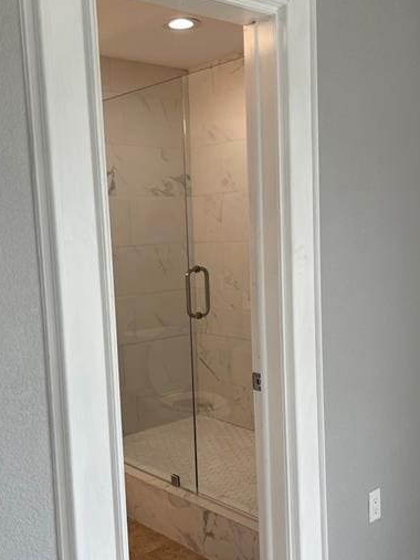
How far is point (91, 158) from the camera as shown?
1.42 m

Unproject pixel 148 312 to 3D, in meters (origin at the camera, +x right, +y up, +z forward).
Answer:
(-0.34, -0.18, 3.66)

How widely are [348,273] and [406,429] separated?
2.24ft

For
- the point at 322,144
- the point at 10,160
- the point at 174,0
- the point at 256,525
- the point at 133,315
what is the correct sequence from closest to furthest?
the point at 10,160, the point at 174,0, the point at 322,144, the point at 256,525, the point at 133,315

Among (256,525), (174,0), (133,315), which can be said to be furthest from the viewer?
(133,315)

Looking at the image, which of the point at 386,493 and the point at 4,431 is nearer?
the point at 4,431

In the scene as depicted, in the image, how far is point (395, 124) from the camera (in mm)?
2270

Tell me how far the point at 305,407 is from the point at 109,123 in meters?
2.21

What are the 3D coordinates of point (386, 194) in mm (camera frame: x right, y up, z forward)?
(592, 286, 2249)

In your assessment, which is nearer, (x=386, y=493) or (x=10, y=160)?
(x=10, y=160)

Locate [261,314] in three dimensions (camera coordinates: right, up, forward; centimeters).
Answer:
(15, -10, 197)

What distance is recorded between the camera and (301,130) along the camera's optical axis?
6.22 feet

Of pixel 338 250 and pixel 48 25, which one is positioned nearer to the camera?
pixel 48 25

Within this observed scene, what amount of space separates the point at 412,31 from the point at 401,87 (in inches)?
8.2

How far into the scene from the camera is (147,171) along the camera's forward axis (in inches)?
145

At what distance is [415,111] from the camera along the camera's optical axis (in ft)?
7.74

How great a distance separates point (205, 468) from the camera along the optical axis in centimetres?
311

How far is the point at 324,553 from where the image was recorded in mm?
2061

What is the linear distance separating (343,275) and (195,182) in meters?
1.92

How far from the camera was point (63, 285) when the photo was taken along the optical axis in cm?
137

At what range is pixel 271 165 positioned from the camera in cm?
190

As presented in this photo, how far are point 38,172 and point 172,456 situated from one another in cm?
219

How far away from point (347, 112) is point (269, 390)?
2.94 ft
